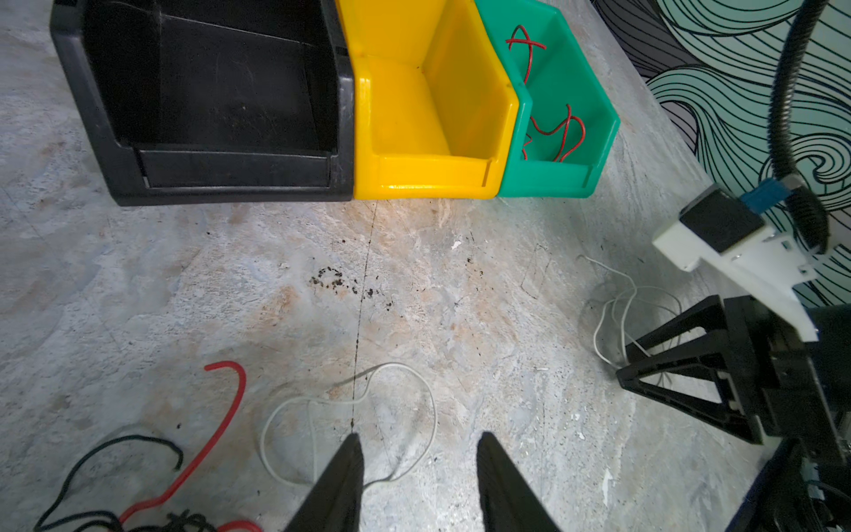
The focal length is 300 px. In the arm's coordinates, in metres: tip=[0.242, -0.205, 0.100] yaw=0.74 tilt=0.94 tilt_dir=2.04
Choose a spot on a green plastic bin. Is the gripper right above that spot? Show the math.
Green plastic bin: at (563, 82)
Where the gripper would land: (359, 435)
Error right in the picture ≈ 0.174 m
Error up in the picture ≈ 0.297 m
Picture right, in the arm's axes = (cos(yaw), sin(yaw)) = (cos(0.74), sin(0.74)) = (0.738, 0.674)
Picture up, in the arm's axes = (-sin(yaw), cos(yaw)) = (-0.674, 0.738)
Move = error right * picture right + error up * picture up = 0.174 * (0.738, 0.674) + 0.297 * (-0.674, 0.738) = (-0.072, 0.336) m
Goal = tip + move = (0.242, -0.205) + (-0.072, 0.336) = (0.170, 0.131) m
Distance to move = sqrt((-0.072)^2 + 0.336^2) = 0.344 m
Lined up (within 0.02 m)? 0.344 >= 0.02, so no
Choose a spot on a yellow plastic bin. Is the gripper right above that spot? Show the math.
Yellow plastic bin: at (435, 98)
Where the gripper would land: (359, 435)
Error right in the picture ≈ 0.053 m
Error up in the picture ≈ 0.278 m
Picture right, in the arm's axes = (cos(yaw), sin(yaw)) = (cos(0.74), sin(0.74)) = (0.738, 0.674)
Picture up, in the arm's axes = (-sin(yaw), cos(yaw)) = (-0.674, 0.738)
Move = error right * picture right + error up * picture up = 0.053 * (0.738, 0.674) + 0.278 * (-0.674, 0.738) = (-0.148, 0.241) m
Goal = tip + move = (0.242, -0.205) + (-0.148, 0.241) = (0.094, 0.036) m
Distance to move = sqrt((-0.148)^2 + 0.241^2) = 0.283 m
Lined up (within 0.02 m)? 0.283 >= 0.02, so no
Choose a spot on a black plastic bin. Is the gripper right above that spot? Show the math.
Black plastic bin: at (214, 89)
Where the gripper would land: (359, 435)
Error right in the picture ≈ -0.122 m
Error up in the picture ≈ 0.212 m
Picture right, in the arm's axes = (cos(yaw), sin(yaw)) = (cos(0.74), sin(0.74)) = (0.738, 0.674)
Picture up, in the arm's axes = (-sin(yaw), cos(yaw)) = (-0.674, 0.738)
Move = error right * picture right + error up * picture up = -0.122 * (0.738, 0.674) + 0.212 * (-0.674, 0.738) = (-0.233, 0.074) m
Goal = tip + move = (0.242, -0.205) + (-0.233, 0.074) = (0.009, -0.131) m
Distance to move = sqrt((-0.233)^2 + 0.074^2) = 0.244 m
Lined up (within 0.02 m)? 0.244 >= 0.02, so no
